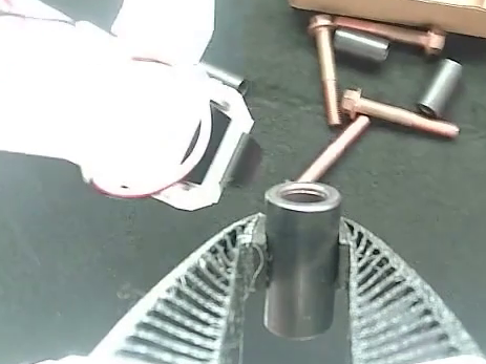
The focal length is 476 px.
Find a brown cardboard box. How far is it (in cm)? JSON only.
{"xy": [395, 1], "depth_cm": 29.0}
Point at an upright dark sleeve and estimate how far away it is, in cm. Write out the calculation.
Location: (301, 275)
Endpoints: (303, 183), (303, 339)
Size in the image = 339 − 183 = 156 px
Real size ≈ 4.1 cm
Distance = focal length × real size / size in the image = 476 × 4.1 / 156 = 12.5 cm
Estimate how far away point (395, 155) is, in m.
0.311
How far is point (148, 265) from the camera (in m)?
0.332
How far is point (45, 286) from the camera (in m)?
0.344
